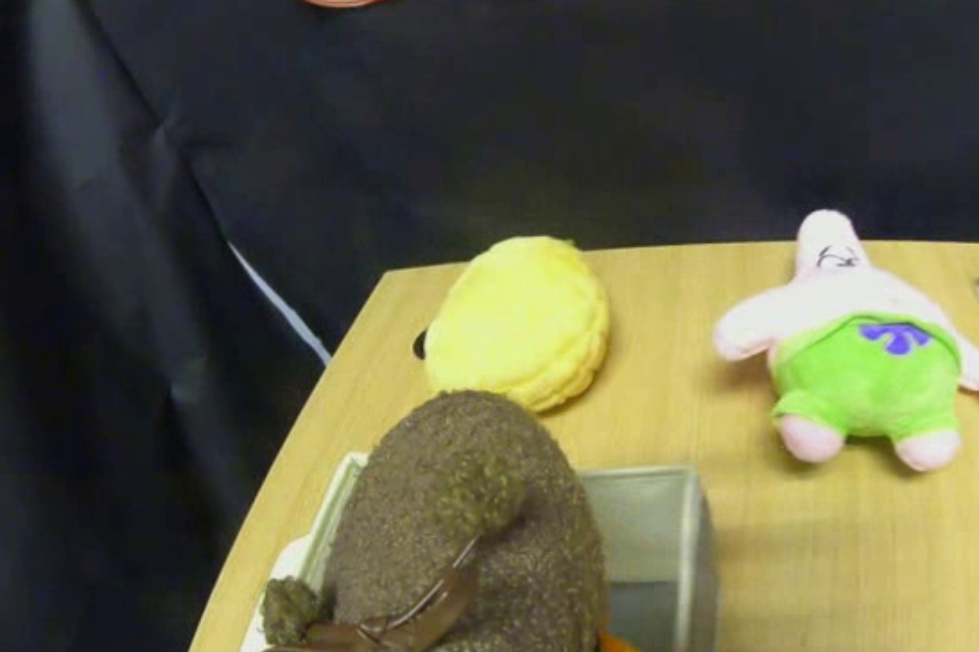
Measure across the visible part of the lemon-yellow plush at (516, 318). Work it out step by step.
Real span ≈ 13.5 cm
Edges: (442, 302), (609, 340)
Apparent span = √((609 - 442)² + (340 - 302)²) = 171 px
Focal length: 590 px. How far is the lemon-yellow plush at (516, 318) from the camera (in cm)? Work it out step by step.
Distance = focal length × real span / apparent span = 590 × 13.5 / 171 = 46.6 cm
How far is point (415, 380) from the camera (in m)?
0.56
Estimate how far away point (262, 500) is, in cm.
49.8
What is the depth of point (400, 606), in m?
0.12
